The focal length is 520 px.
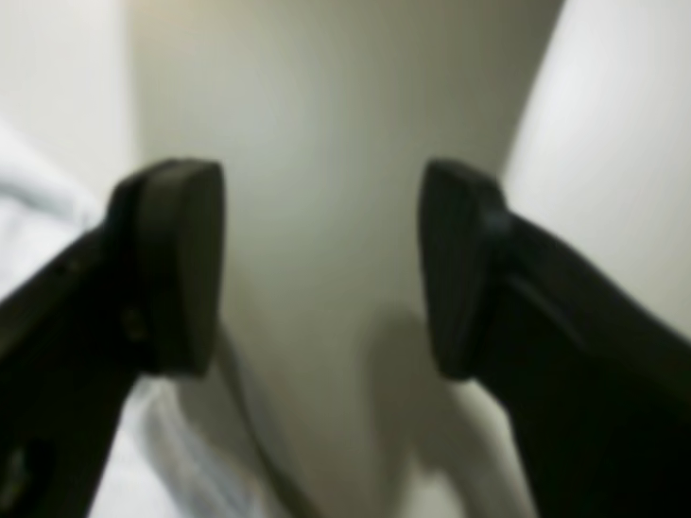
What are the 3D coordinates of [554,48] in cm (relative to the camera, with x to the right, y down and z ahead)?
(7.2, -7.3, 17.8)

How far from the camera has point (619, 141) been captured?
168 mm

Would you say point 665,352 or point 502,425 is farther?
point 502,425

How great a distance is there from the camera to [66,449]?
0.235ft

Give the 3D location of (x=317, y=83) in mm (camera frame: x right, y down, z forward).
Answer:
(-11, -68, 198)

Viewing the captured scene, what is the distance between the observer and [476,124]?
18.0cm

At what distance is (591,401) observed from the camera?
0.216ft

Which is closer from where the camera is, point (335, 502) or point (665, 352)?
point (665, 352)

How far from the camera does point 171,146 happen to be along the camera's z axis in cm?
20.9

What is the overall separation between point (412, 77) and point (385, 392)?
0.11 metres

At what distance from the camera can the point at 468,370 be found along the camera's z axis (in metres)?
0.09

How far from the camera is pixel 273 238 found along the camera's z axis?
0.19 metres

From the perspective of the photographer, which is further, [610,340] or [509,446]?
[509,446]

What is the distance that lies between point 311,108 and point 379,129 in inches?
1.14

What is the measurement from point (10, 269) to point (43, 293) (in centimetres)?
17.9

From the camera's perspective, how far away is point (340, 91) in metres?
0.20

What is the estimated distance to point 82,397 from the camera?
7.4 centimetres

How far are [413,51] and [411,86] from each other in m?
0.01

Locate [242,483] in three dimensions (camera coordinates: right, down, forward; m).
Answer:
(-0.035, 0.076, 0.180)

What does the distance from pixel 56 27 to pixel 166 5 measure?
6.1cm

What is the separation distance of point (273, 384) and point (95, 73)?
6.38 inches
